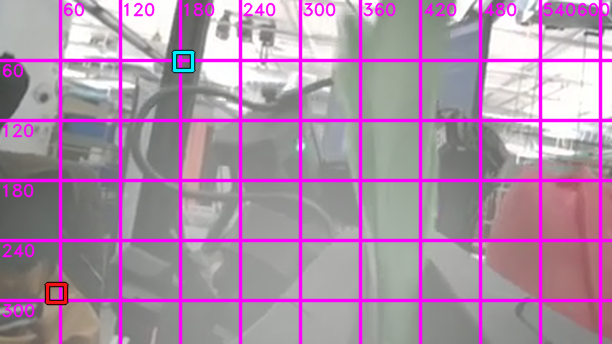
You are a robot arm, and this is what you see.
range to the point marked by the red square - 4.6 ft.
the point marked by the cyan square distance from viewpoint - 2.3 ft.
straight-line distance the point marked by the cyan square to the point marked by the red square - 3.2 ft.
